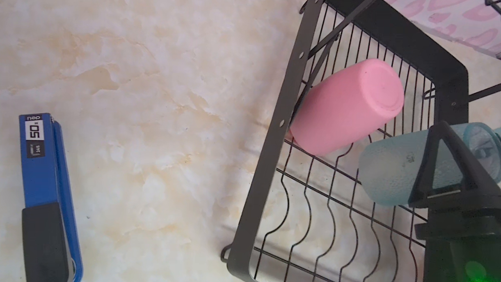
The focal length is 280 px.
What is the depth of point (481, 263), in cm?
22.6
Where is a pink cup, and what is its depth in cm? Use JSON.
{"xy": [356, 100], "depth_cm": 26.4}
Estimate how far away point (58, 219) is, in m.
0.215
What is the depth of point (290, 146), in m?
0.356
